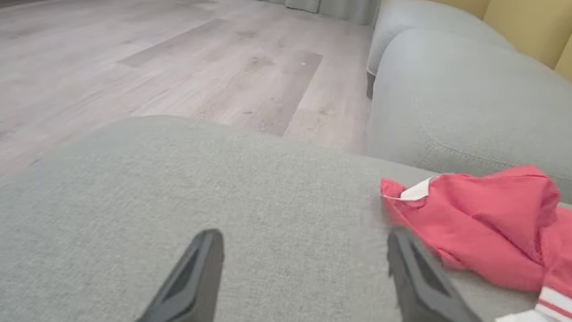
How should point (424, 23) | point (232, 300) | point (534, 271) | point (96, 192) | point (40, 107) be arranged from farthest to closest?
point (424, 23) > point (40, 107) > point (96, 192) > point (534, 271) > point (232, 300)

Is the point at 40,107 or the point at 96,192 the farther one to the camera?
the point at 40,107

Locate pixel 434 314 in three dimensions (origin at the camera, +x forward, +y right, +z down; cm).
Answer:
(7.5, 2.7, 2.8)

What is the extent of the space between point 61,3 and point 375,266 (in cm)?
269.3

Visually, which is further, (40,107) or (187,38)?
(187,38)

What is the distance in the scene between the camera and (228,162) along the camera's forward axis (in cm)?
41.1

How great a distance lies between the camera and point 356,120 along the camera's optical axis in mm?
1666

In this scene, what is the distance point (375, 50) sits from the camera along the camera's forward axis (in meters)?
1.899

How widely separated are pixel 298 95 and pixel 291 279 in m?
1.550

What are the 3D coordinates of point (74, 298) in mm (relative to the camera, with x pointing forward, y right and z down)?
(240, -122, 79)

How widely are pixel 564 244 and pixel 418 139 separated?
0.425 m

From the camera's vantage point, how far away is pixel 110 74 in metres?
1.599

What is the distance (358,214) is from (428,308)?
28.0cm

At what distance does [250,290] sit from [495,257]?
17.4cm

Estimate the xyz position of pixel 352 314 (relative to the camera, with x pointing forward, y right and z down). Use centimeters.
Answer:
(25.2, 4.1, 9.5)

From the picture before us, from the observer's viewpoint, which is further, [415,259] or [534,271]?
[534,271]

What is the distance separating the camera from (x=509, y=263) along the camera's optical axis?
0.938ft

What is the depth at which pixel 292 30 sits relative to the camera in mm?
2915

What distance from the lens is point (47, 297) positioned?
0.239m

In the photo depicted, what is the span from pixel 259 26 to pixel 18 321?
279.7 cm

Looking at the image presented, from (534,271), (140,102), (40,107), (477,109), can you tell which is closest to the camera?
(534,271)

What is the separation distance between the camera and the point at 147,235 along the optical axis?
29.5 centimetres

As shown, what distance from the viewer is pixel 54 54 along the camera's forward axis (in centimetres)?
168.4
